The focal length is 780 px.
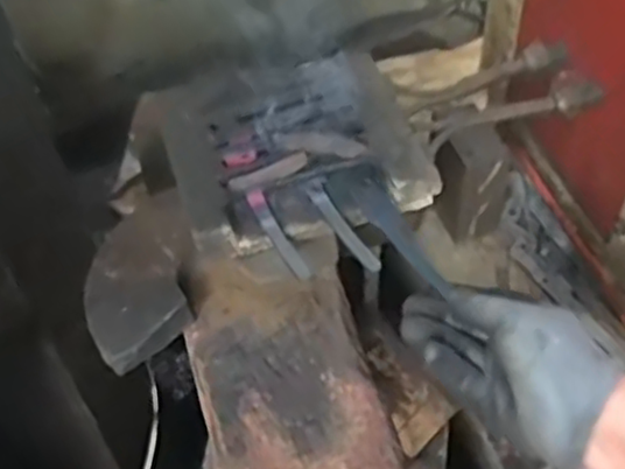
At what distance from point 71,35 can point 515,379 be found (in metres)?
1.084

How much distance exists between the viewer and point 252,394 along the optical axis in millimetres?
525

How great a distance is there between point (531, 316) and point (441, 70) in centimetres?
103.1

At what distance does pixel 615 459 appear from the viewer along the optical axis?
391mm

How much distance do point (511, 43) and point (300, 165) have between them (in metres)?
0.288

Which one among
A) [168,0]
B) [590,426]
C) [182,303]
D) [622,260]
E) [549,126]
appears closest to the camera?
[590,426]

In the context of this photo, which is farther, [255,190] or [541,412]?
[255,190]

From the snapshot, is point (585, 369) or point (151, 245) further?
point (151, 245)

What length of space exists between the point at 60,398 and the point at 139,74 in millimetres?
802

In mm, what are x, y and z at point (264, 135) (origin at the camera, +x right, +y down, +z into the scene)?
(-36, -74, 585)

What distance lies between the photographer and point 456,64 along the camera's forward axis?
1384 millimetres

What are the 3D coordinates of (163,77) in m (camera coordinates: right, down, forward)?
(-0.266, -0.280, 1.388)

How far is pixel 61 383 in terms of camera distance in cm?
66.6

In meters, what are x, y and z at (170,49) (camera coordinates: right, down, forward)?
(-0.252, -0.329, 1.382)

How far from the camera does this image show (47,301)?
58.5 centimetres

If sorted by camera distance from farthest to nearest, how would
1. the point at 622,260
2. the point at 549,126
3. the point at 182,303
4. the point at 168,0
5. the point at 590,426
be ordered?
the point at 168,0, the point at 549,126, the point at 622,260, the point at 182,303, the point at 590,426

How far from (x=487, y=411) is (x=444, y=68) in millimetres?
1025

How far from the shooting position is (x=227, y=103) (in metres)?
1.454

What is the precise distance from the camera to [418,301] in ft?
1.613

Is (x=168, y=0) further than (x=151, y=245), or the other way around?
(x=168, y=0)

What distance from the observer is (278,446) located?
0.501 metres

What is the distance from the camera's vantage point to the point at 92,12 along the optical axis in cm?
129.8

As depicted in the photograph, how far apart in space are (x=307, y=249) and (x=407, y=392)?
130 millimetres
